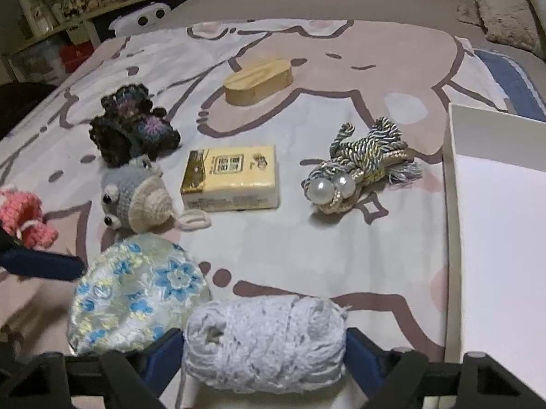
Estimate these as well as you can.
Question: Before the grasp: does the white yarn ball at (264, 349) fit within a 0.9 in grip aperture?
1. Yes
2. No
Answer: 2

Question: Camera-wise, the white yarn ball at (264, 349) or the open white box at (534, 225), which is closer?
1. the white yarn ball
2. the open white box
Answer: 1

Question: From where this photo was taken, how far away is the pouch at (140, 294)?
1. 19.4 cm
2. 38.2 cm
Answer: 1

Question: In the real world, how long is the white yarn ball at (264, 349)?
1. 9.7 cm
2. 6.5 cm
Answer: 2

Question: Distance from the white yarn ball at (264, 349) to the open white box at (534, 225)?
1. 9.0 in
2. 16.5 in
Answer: 1

